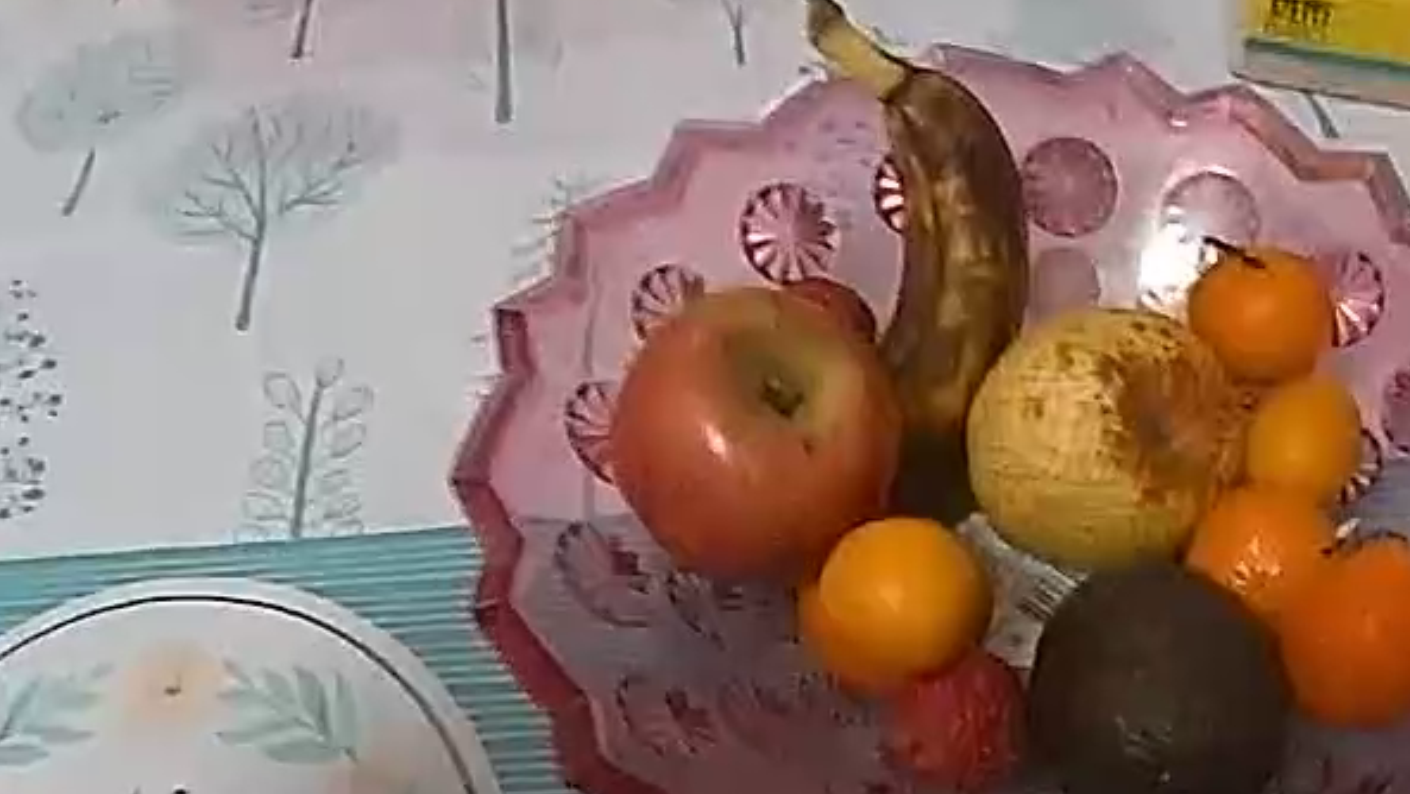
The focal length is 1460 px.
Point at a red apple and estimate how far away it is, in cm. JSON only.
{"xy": [752, 431], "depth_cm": 30.6}
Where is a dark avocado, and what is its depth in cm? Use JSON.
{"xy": [1156, 704], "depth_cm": 27.7}
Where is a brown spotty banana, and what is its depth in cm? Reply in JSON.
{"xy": [949, 241], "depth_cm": 37.2}
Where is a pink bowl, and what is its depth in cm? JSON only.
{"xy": [593, 526], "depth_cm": 34.2}
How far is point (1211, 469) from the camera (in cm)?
33.0
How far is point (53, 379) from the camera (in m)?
0.47
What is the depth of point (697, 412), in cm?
30.9
